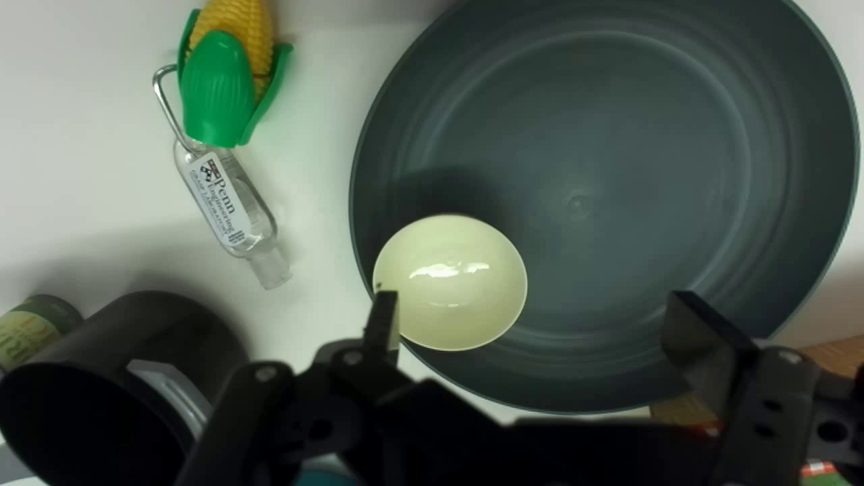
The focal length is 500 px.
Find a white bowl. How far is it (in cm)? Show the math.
Pixel: (450, 283)
Edges: (414, 221), (490, 342)
Size in pixels = √((490 − 414)² + (342 − 221)²) = 143 px
Actual size ≈ 8.0 cm
Distance from the camera = focal length × actual size / size in pixels = 500 × 8.0 / 143 = 28.0 cm
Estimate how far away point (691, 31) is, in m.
0.238
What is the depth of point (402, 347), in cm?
33.6
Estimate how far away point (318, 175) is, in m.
0.289
